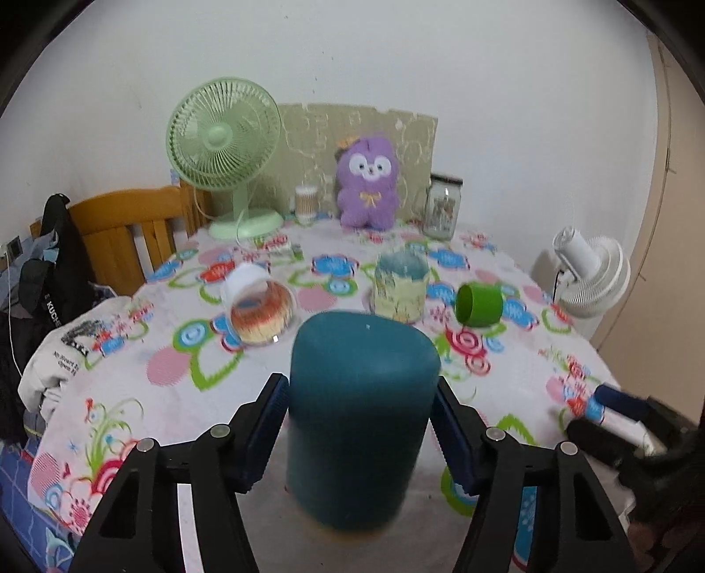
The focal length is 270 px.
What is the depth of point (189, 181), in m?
0.401
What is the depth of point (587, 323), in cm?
92.3
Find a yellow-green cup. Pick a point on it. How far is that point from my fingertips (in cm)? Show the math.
Where the fingertips would meet: pixel (354, 377), depth ≈ 13.1 cm
Yellow-green cup: pixel (401, 287), depth ≈ 28.4 cm
Forward = object depth - fingertip depth = 28.4 - 13.1 = 15.3 cm
Right of the fingertips ≈ 5.0 cm
Down from the fingertips ≈ -5.6 cm
Straight-line distance = √(forward² + right² + down²) = √(15.3² + 5.0² + (-5.6)²) = 17.0 cm
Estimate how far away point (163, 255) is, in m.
0.643
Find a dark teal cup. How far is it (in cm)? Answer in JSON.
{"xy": [361, 414], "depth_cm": 8.3}
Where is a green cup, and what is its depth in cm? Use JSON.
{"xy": [478, 304], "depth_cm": 29.5}
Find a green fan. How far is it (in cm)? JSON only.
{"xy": [225, 146], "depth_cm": 36.2}
